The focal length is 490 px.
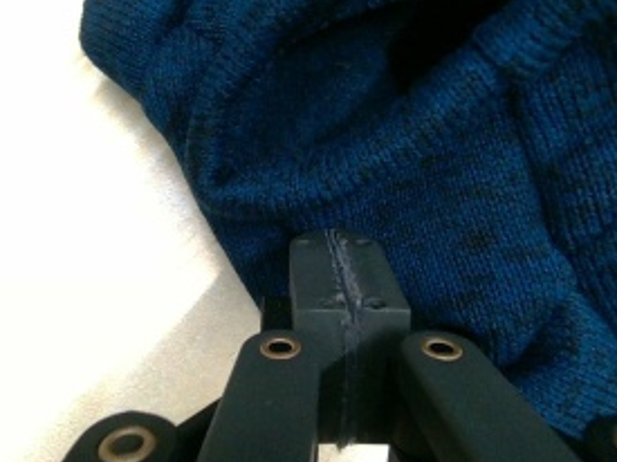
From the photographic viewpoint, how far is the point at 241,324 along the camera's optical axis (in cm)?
11.0

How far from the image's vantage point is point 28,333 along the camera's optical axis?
10.2 centimetres

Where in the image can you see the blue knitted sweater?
(510, 140)

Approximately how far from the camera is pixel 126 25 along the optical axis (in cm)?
11.4

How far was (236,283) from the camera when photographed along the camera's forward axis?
109mm

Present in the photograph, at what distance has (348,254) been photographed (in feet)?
0.297

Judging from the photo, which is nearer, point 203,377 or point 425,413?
point 425,413

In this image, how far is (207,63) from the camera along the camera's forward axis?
4.48 inches

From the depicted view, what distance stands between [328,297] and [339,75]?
0.050 metres

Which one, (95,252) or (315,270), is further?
(95,252)

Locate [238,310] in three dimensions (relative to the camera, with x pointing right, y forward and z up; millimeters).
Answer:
(-16, 110, -18)

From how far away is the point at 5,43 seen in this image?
11.9 centimetres

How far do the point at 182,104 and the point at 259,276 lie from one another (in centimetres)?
4.6

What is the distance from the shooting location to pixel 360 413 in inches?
3.16

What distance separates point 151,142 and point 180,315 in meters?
0.043

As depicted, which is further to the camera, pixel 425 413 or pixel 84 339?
pixel 84 339

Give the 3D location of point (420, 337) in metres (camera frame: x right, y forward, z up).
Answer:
(0.017, 0.075, -0.016)

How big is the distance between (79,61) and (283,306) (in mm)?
85
